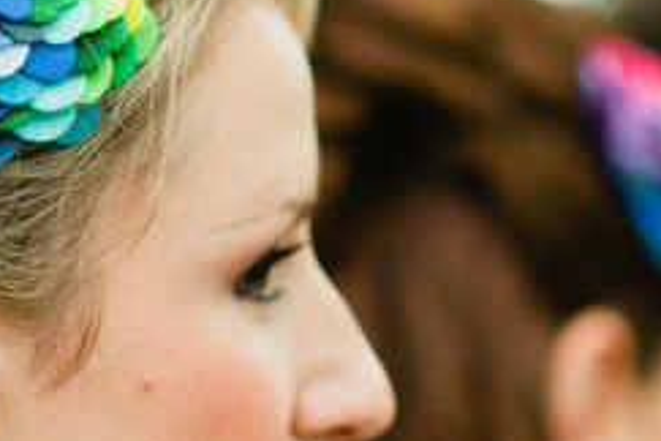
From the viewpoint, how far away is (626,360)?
2.51 metres

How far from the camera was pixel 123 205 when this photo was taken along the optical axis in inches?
62.7

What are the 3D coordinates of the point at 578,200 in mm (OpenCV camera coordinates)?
(408, -34, 2500)

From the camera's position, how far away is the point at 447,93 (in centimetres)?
245

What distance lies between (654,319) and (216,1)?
3.82 feet

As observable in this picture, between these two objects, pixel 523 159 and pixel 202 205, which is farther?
pixel 523 159

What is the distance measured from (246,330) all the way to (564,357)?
0.91 meters

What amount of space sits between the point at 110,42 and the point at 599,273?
120 centimetres

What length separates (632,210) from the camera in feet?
8.27

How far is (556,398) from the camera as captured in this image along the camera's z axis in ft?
7.89

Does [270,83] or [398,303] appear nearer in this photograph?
[270,83]

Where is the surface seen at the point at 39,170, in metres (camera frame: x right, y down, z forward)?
(-0.30, -0.05, 1.55)

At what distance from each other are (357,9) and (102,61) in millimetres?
1057

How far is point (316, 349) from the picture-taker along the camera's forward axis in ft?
5.72

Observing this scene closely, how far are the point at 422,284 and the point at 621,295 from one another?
0.37 m

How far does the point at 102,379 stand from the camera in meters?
1.57

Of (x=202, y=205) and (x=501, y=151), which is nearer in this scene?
(x=202, y=205)

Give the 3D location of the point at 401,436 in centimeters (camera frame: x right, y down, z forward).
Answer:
(11, 33, 234)

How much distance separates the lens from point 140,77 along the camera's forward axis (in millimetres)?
1595

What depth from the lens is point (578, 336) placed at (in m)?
2.43

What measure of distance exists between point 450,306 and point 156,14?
0.90 m
